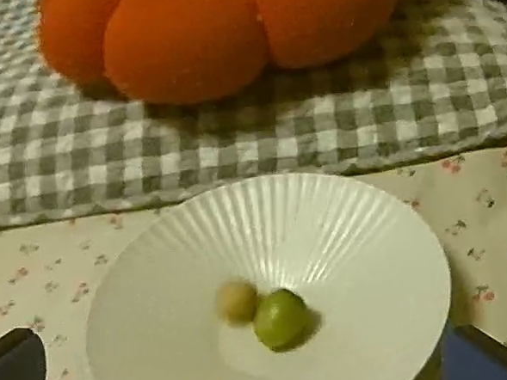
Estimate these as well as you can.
<question>In terms of actual physical length, which is longer, the white ribbed plate located at 194,379 or the green oval fruit located at 280,321?</question>
<answer>the white ribbed plate</answer>
<question>can you tell me if the orange pumpkin cushion located at 180,10 is down or up from the white ribbed plate located at 194,379 in the picture?</question>
<answer>up</answer>
<question>How do I get the white ribbed plate located at 194,379 to the location of the green oval fruit located at 280,321? Answer in camera directions: left/right, up/down, forward/back.</question>
<answer>2.0 inches to the right; 1.3 inches up; 0.3 inches forward</answer>
<question>So in this shot, is the green oval fruit located at 280,321 right or left of the orange pumpkin cushion located at 180,10?</question>
<answer>right</answer>
